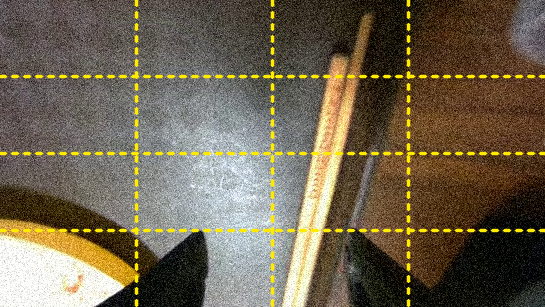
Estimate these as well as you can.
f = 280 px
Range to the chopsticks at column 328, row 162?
The camera depth at the chopsticks at column 328, row 162 is 14.7 cm.
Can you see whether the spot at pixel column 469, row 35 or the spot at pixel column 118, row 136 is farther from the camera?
Of the spot at pixel column 469, row 35 and the spot at pixel column 118, row 136, the one farther from the camera is the spot at pixel column 118, row 136.
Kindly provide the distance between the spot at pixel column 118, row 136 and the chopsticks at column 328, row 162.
The direct distance between the spot at pixel column 118, row 136 and the chopsticks at column 328, row 162 works out to 11.1 cm.
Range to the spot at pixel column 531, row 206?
The depth of the spot at pixel column 531, row 206 is 16.1 cm.
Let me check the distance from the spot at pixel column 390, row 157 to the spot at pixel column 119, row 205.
The distance separating the spot at pixel column 390, row 157 and the spot at pixel column 119, row 205 is roughly 15.9 cm.
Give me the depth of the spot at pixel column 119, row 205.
Relative to the camera, the spot at pixel column 119, row 205 sits at a depth of 16.5 cm.
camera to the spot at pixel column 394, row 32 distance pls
The distance between the lens and the spot at pixel column 394, row 32 is 11.9 cm.
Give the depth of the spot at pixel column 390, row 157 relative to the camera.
The spot at pixel column 390, row 157 sits 14.9 cm from the camera.
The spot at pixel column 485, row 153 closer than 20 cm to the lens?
Yes.
